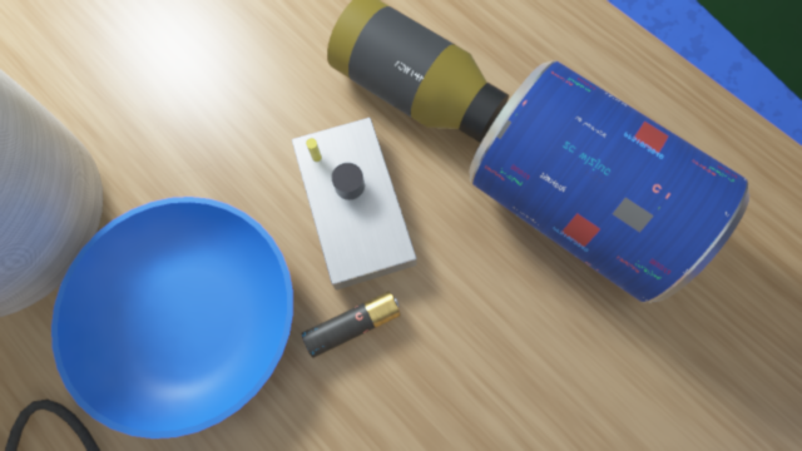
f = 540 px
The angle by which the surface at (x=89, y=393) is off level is 54 degrees.
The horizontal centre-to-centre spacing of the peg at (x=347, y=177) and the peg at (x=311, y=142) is 2.5 centimeters.
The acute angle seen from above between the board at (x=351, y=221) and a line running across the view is 73 degrees.
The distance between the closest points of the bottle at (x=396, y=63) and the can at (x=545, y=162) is 0.8 centimeters.
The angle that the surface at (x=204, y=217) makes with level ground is 48 degrees.
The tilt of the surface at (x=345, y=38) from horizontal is 40 degrees.
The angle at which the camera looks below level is 73 degrees.
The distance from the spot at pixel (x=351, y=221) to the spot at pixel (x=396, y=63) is 8.6 centimeters.
